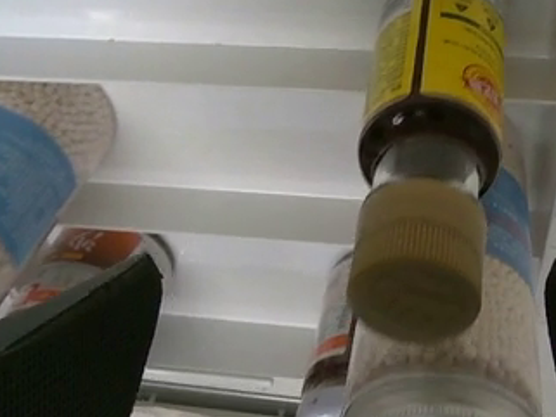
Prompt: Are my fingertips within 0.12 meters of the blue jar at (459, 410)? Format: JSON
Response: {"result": true}

